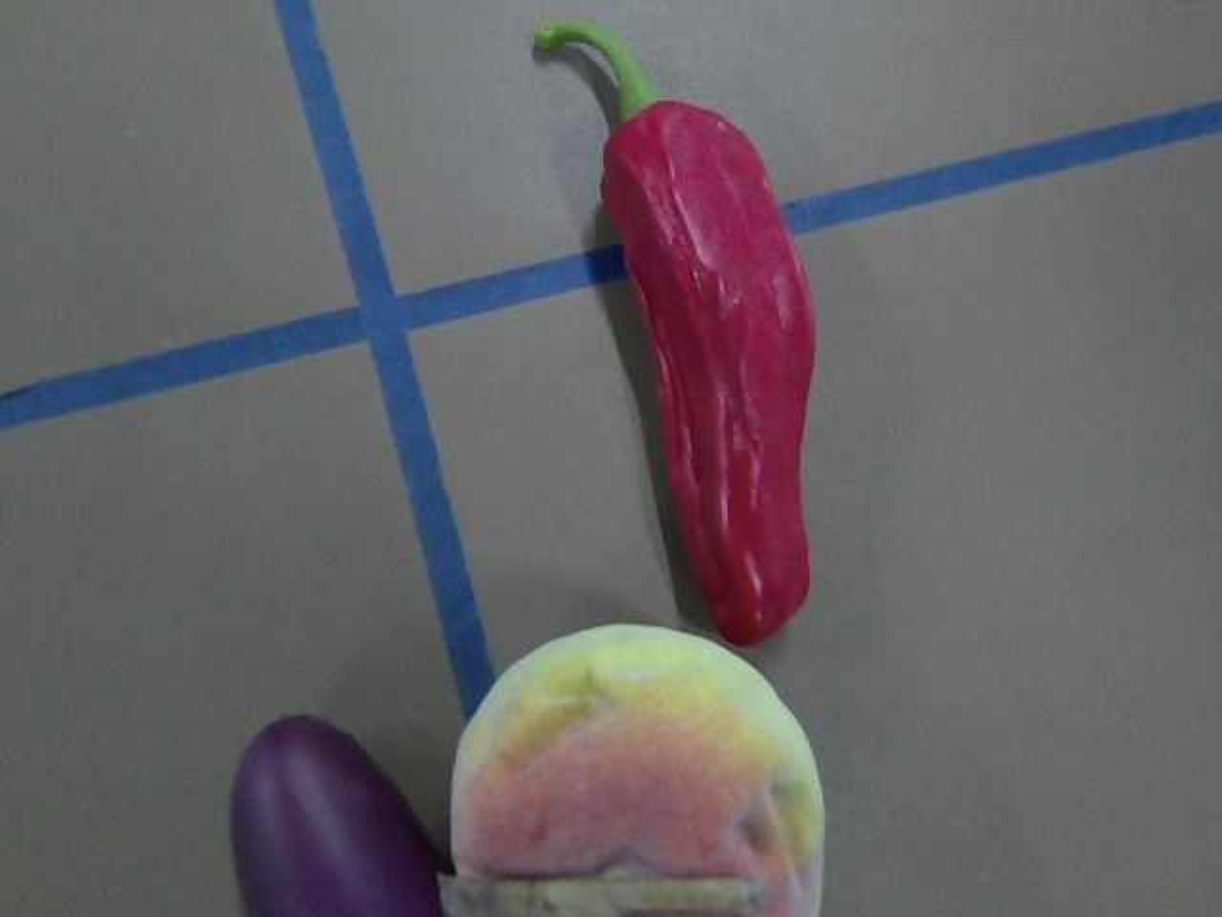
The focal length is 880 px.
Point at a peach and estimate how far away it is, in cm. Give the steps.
Location: (640, 765)
Endpoints: (462, 738), (819, 786)
Span in pixels = √((819 − 462)² + (786 − 738)²) = 360 px
Real span ≈ 7.0 cm
Distance = focal length × real span / span in pixels = 880 × 7.0 / 360 = 17.1 cm
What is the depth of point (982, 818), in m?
0.227
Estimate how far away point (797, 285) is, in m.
0.215
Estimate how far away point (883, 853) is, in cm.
22.3
